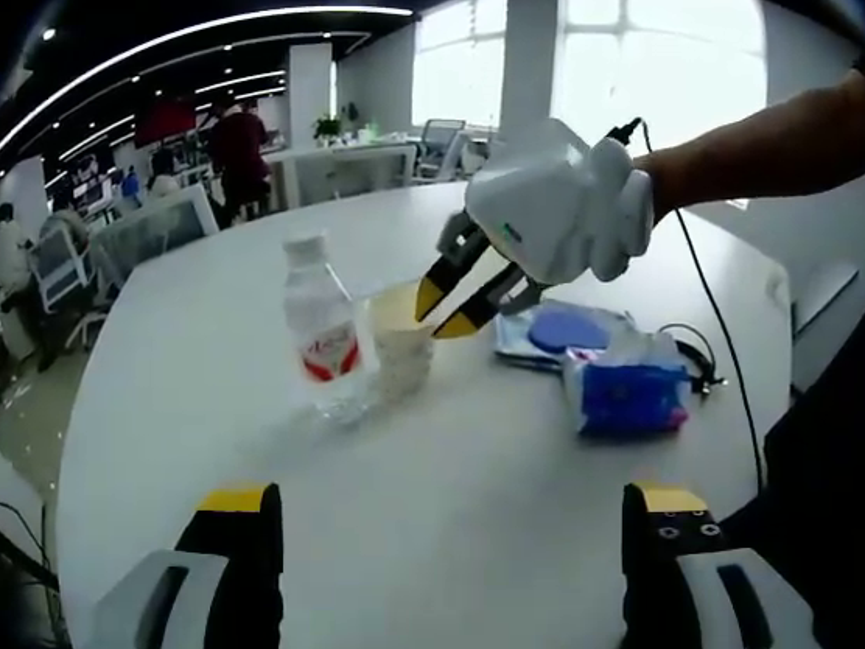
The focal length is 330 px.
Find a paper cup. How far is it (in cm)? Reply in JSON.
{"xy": [402, 341], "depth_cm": 29.9}
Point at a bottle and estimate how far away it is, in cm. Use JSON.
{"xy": [319, 310], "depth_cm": 22.5}
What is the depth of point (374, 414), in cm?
31.6
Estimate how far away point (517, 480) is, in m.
0.266
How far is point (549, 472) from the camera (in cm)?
27.0
